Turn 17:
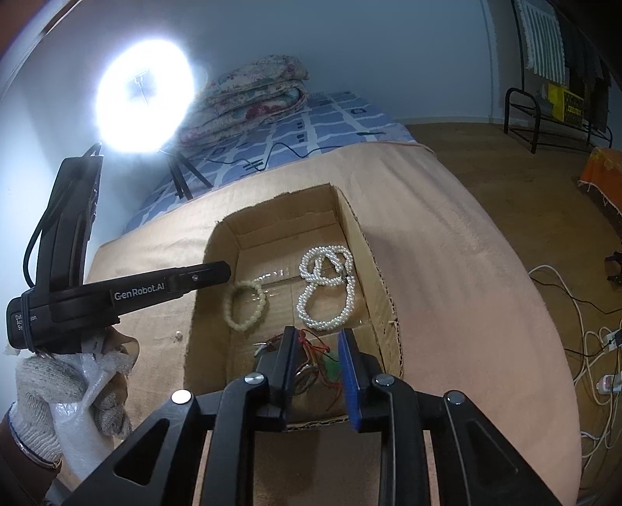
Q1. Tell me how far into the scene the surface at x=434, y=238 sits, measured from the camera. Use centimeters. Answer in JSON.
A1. {"answer_cm": 27.5}

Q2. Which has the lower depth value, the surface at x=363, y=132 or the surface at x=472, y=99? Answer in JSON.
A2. {"answer": "surface at x=363, y=132"}

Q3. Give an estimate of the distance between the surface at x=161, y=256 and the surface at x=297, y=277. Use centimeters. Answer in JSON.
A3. {"answer_cm": 32.6}

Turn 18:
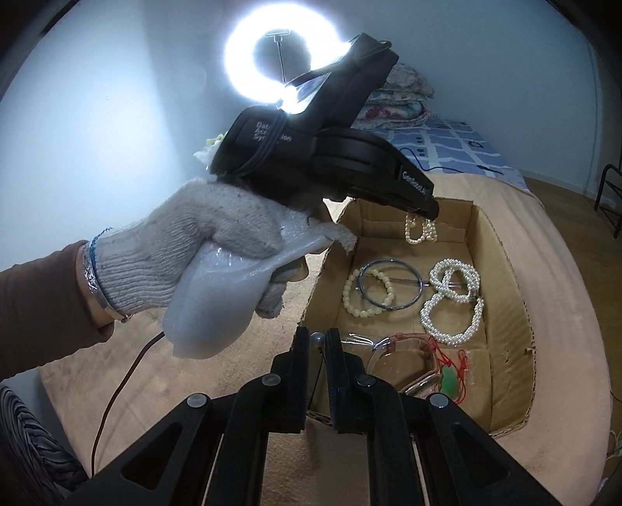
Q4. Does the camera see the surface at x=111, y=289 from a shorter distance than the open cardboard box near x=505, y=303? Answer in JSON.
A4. {"answer": true}

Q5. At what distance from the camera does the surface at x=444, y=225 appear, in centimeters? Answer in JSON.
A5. {"answer_cm": 27.9}

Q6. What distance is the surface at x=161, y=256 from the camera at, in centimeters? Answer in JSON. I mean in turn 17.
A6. {"answer_cm": 42.5}

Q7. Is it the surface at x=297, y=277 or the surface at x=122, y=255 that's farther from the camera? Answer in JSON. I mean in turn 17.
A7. {"answer": "surface at x=122, y=255"}

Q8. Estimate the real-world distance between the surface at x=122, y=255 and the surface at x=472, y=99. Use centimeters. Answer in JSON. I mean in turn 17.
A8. {"answer_cm": 219.4}

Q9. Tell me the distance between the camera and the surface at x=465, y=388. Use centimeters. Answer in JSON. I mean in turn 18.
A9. {"answer_cm": 15.1}

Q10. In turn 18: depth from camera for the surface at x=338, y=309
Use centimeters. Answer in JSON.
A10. {"answer_cm": 24.0}

